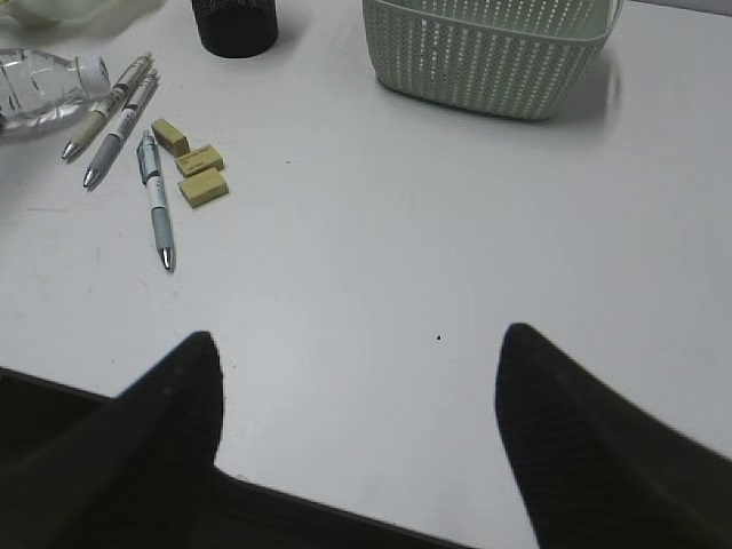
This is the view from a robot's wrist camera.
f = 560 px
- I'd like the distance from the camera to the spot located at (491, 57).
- roughly 17.2 inches
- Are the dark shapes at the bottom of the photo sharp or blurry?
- Blurry
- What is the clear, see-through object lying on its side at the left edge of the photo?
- It is a clear plastic bottle.
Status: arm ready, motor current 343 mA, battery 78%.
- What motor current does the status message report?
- 343 mA
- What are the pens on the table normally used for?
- Writing
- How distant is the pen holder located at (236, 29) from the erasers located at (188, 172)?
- roughly 6.5 inches
